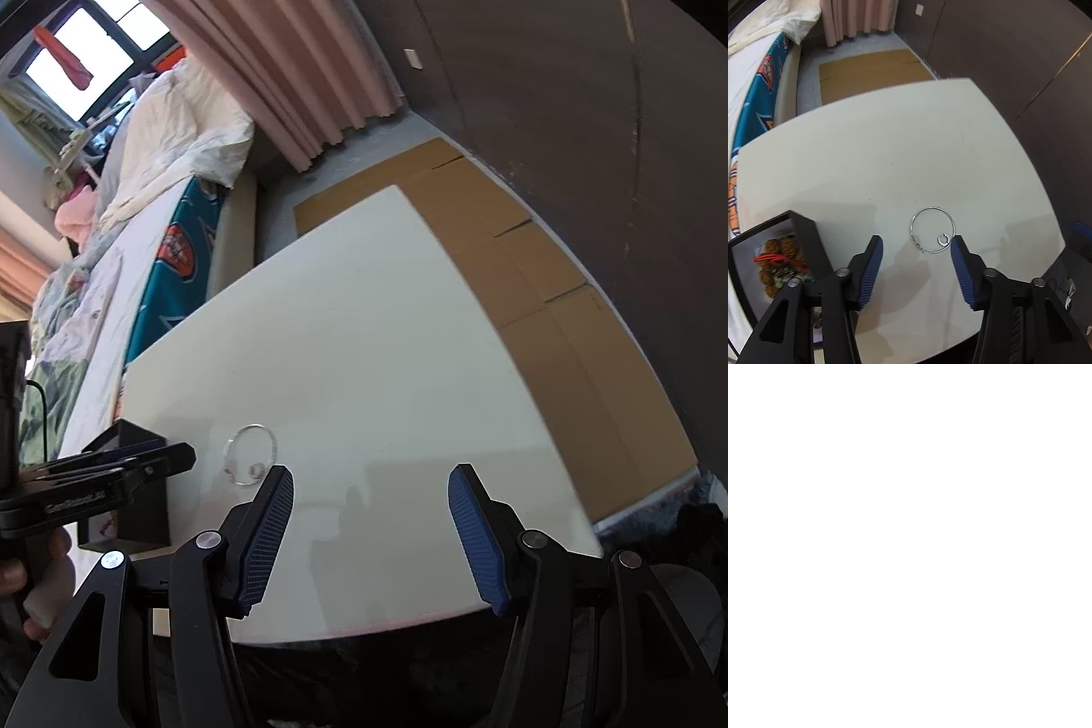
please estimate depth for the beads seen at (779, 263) Around 0.107 m.
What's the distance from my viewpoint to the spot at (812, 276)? Around 0.096 m.
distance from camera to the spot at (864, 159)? Around 0.198 m.
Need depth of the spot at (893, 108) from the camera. Around 0.232 m.
